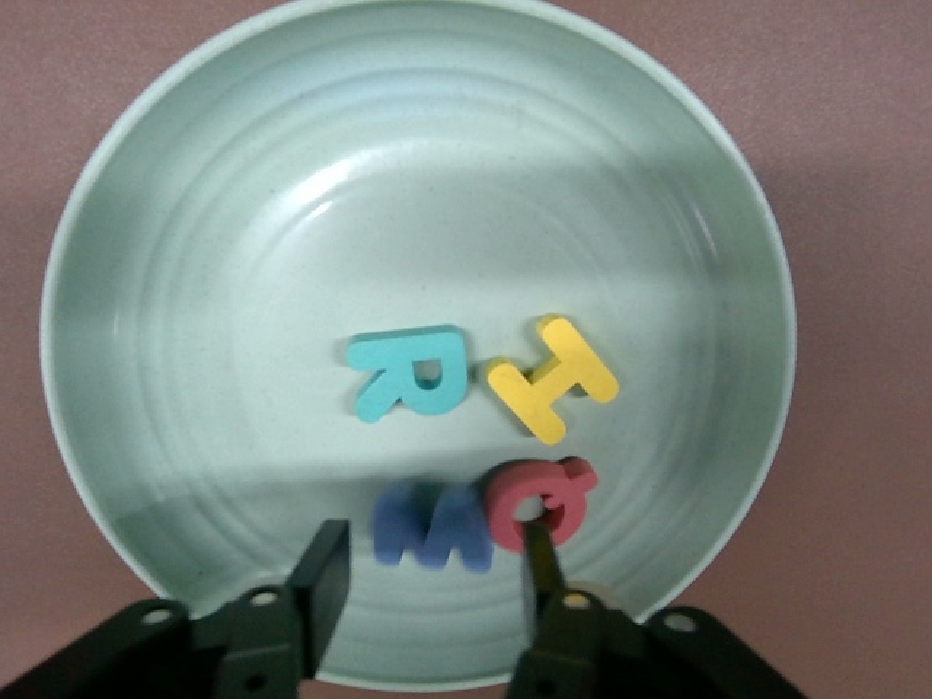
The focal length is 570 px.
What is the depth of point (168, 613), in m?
0.11
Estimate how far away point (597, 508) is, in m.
0.19
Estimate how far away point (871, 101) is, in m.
0.16
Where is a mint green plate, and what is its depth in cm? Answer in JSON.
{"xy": [176, 174], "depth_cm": 14.3}
